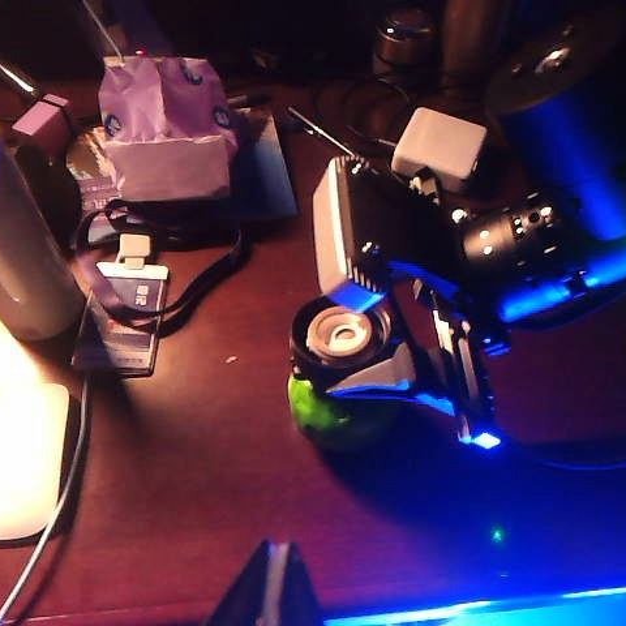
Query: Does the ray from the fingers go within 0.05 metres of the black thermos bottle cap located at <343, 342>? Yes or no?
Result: no
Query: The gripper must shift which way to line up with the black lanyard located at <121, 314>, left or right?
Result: Left, no doubt.
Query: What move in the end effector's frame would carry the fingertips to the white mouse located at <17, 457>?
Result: It's 0.214 metres left, 0.209 metres down and 0.249 metres forward in the gripper's frame.
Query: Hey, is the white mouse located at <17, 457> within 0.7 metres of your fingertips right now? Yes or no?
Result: yes
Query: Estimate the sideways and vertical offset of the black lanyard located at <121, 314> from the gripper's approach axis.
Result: You'd move 0.171 metres left and 0.159 metres down.
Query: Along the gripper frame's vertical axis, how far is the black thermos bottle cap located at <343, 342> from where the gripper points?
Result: It's 0.113 metres down.
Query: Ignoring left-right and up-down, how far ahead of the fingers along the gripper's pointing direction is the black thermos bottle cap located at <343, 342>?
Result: Around 0.247 metres forward.
